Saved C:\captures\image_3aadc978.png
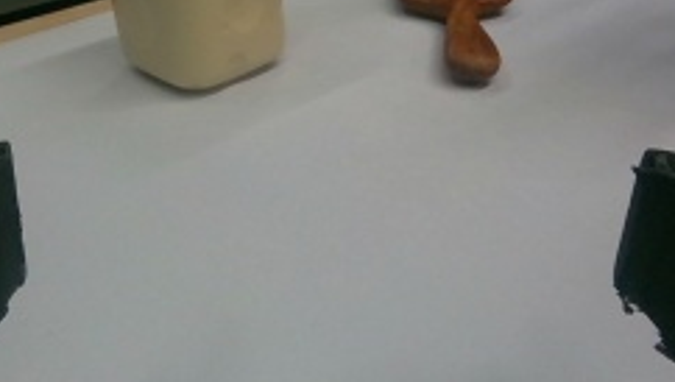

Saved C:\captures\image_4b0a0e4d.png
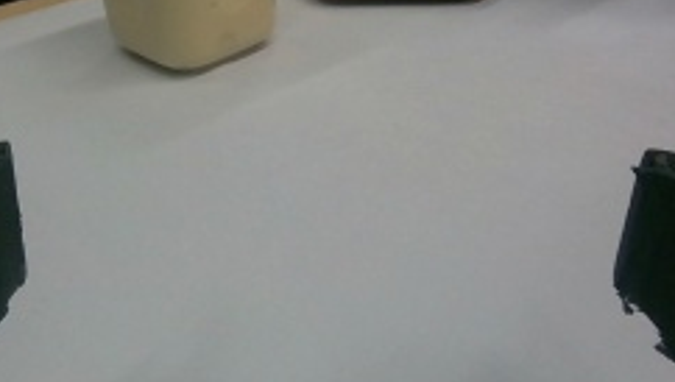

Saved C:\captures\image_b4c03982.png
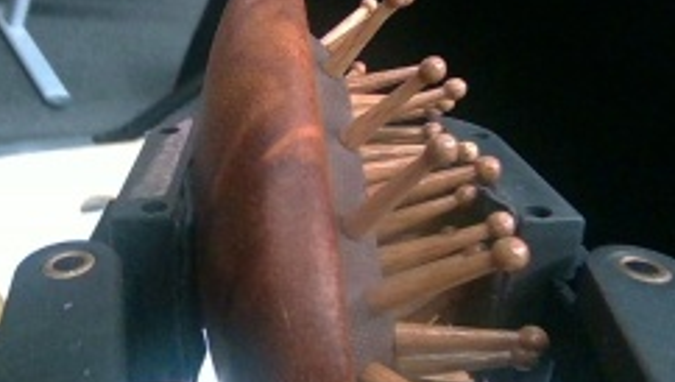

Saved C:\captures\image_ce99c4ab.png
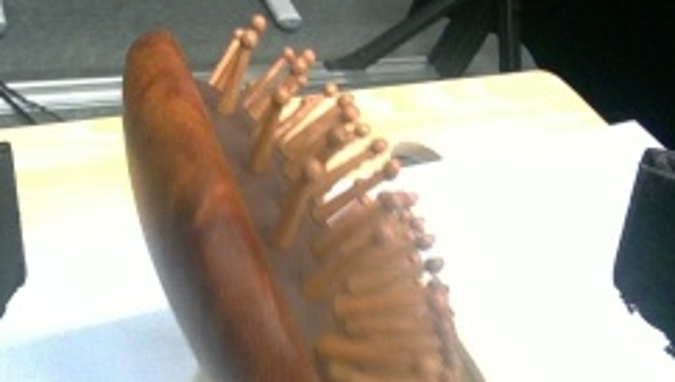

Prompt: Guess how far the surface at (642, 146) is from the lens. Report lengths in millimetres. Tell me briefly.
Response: Roughly 572 mm from the viewpoint.

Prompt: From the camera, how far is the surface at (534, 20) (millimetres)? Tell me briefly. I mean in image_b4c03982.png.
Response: 1158 mm.

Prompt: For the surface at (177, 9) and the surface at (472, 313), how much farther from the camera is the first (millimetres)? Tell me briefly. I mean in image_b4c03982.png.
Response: Looks like 2224 mm.

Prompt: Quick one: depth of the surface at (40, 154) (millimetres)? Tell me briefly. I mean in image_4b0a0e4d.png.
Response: 264 mm.

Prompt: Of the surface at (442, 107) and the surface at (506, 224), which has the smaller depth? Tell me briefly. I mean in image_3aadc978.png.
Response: Going with the surface at (506, 224).

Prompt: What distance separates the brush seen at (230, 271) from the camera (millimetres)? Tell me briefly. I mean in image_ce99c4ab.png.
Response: The camera is 75 mm from the brush seen at (230, 271).

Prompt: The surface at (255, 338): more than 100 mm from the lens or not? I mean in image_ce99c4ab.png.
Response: No

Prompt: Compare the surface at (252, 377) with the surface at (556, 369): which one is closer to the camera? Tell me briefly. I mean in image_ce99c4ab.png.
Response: Pretty sure it's the surface at (252, 377).

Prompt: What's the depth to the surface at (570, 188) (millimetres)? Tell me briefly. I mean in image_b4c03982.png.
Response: It's roughly 1166 mm from the lens.

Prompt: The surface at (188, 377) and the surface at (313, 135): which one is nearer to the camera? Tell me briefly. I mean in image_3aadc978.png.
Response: Going with the surface at (188, 377).

